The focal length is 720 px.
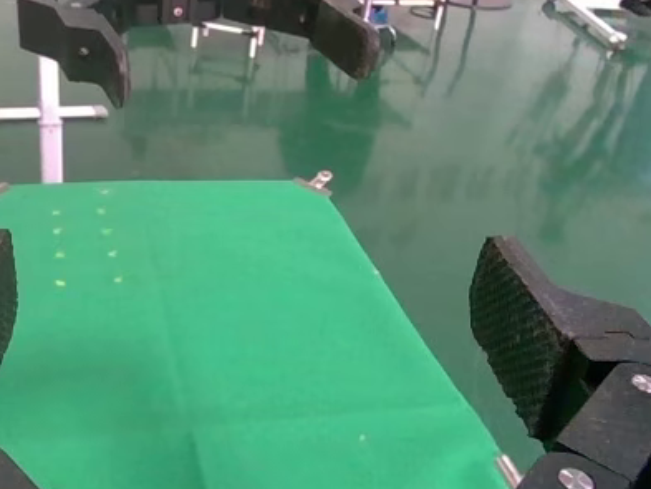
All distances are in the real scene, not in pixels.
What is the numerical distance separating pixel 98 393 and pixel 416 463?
0.335 m

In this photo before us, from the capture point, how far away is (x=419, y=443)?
30.09 inches

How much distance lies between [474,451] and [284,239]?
40.1cm

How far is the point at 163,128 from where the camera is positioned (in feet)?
8.627

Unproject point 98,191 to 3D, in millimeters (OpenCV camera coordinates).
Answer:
(-358, -83, 1097)

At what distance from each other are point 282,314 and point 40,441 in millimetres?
329

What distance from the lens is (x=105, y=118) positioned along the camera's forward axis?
2631mm

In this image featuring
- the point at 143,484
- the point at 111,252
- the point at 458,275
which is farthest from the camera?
the point at 458,275

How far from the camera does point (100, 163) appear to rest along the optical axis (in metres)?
2.351

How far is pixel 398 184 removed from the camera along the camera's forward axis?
2491mm

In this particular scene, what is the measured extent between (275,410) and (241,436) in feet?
0.170

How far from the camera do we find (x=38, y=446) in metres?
0.691

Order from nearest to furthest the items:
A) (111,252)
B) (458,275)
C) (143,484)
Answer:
1. (143,484)
2. (111,252)
3. (458,275)

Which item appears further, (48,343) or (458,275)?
(458,275)

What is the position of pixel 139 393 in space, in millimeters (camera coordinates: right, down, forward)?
(-201, 162, 767)

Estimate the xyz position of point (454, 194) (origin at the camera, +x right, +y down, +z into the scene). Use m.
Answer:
(0.412, -0.167, 2.484)

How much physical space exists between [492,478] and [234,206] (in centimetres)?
54.3

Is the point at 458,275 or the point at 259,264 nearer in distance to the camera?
the point at 259,264

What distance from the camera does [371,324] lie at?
90.7 cm

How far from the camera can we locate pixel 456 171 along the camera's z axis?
262.0cm

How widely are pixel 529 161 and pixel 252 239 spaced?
193.8 centimetres

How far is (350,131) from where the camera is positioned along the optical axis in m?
2.783
